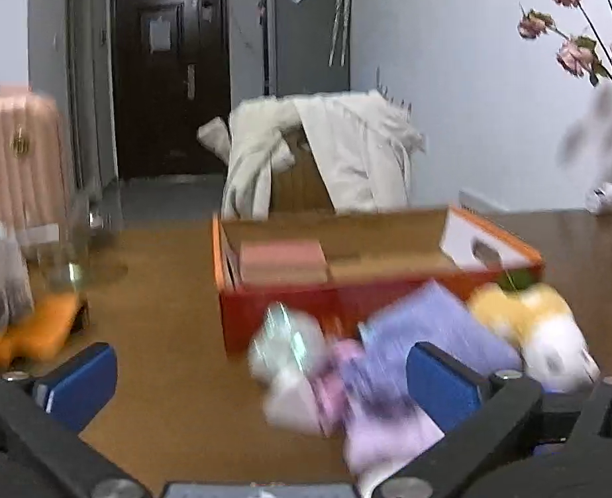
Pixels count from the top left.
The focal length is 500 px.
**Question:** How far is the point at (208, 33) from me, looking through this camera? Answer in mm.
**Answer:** 4466 mm

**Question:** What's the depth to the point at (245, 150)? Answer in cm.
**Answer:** 130.7 cm

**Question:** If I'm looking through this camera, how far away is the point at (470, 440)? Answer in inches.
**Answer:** 2.8 in

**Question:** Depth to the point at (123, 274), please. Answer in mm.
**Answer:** 616 mm

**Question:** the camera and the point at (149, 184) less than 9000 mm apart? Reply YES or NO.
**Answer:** YES

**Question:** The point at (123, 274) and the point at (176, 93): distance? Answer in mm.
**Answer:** 4398 mm

